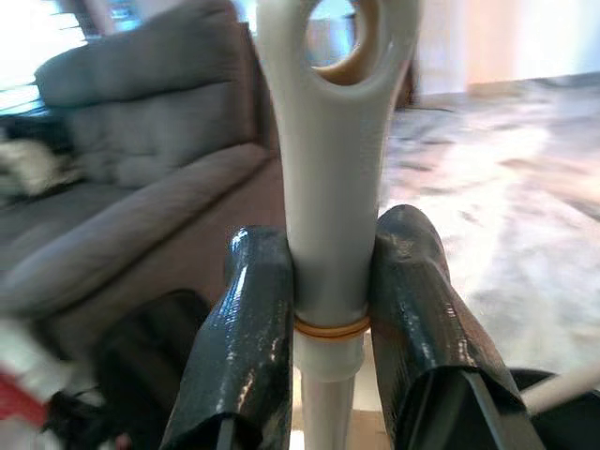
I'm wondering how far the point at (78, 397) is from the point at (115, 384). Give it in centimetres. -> 23 centimetres
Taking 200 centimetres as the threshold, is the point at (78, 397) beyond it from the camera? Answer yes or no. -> No
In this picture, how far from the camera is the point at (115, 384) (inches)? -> 31 inches
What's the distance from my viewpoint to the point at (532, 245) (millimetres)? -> 1216 millimetres
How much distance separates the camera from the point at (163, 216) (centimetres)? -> 86 centimetres
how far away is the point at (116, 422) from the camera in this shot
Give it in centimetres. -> 82 centimetres
